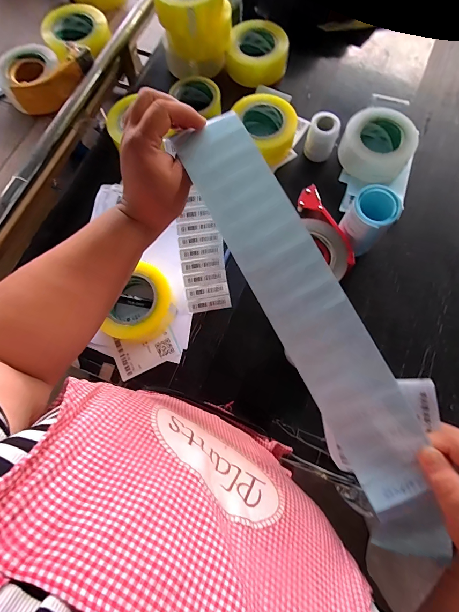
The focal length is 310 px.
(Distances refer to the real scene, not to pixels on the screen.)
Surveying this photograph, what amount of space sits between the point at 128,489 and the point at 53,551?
0.048 metres

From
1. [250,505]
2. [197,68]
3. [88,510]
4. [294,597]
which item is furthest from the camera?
[197,68]

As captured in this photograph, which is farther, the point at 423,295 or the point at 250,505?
the point at 423,295

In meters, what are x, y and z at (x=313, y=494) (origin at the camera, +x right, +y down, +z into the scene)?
(0.167, 0.374, 0.611)

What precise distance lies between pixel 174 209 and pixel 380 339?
379 mm

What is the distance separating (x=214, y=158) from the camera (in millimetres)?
309

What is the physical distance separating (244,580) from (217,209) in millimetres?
289

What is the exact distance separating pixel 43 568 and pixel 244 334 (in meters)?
0.383

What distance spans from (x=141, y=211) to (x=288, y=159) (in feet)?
1.281

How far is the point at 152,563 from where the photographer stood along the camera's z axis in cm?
16.5

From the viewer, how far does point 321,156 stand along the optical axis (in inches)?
22.56

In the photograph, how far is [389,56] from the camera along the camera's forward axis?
65.1 centimetres

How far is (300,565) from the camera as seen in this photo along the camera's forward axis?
22.3cm

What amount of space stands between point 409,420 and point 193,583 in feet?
0.665

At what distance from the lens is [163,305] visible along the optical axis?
1.550 ft

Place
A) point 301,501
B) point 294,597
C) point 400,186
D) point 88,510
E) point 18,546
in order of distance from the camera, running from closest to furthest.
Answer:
point 18,546 < point 88,510 < point 294,597 < point 301,501 < point 400,186

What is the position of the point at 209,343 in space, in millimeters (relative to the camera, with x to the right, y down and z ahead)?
(-32, 60, 501)

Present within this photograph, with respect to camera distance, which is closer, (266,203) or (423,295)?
(266,203)

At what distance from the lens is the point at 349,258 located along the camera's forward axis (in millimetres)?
479

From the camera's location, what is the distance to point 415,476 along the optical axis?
0.874 ft

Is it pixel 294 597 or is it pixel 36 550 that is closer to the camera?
pixel 36 550

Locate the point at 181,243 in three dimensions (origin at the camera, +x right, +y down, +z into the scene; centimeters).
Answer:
(-7.4, -9.6, 47.7)

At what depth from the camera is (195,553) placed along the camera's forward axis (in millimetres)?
181
